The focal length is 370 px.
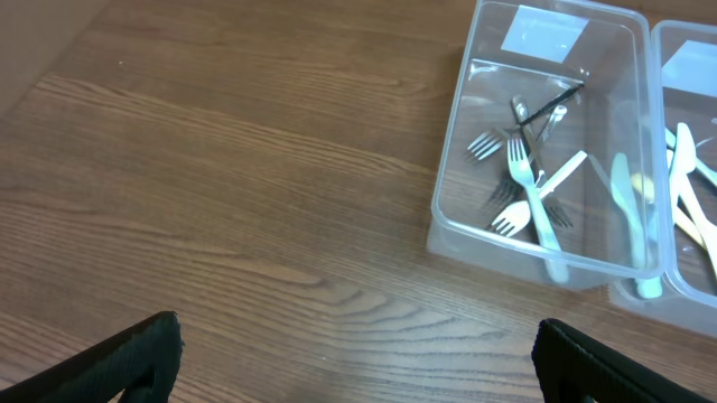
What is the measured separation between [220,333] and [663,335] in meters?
0.423

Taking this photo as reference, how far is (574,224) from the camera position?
395 millimetres

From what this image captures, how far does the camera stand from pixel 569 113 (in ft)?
1.519

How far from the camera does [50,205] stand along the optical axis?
0.402 m

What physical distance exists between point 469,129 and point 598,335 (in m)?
0.259

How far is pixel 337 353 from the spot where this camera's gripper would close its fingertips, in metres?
0.263

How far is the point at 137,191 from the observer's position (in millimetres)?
410

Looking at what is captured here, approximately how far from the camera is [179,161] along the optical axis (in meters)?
0.428

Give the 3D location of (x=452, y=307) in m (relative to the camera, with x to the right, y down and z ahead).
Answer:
(0.090, 0.102, 0.355)

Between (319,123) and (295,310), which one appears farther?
(319,123)

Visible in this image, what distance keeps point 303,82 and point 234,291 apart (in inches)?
11.07

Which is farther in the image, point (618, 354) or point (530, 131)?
point (530, 131)

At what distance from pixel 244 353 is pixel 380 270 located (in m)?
0.150

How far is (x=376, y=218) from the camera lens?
39.6 cm

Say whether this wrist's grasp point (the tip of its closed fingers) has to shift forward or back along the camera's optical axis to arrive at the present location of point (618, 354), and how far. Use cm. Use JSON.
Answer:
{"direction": "back", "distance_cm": 2.3}

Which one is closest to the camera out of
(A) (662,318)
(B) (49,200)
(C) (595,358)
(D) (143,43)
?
(C) (595,358)

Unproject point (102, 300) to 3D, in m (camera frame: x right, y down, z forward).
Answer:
(-0.254, 0.097, 0.356)

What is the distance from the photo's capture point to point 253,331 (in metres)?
0.344

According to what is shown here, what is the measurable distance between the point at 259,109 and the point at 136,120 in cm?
15.4

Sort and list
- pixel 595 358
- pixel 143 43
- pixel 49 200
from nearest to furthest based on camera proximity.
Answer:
1. pixel 595 358
2. pixel 49 200
3. pixel 143 43

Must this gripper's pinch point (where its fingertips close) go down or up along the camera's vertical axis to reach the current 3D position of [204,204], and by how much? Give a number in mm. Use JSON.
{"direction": "up", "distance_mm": 32}

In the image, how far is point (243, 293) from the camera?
1.180 ft

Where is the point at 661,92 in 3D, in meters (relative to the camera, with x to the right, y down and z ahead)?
(0.290, -0.106, 0.346)

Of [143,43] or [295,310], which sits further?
[143,43]

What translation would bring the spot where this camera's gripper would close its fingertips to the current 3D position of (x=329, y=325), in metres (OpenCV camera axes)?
(-0.027, 0.083, 0.252)

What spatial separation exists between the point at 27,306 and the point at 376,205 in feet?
1.188

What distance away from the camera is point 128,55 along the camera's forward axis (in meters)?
0.505
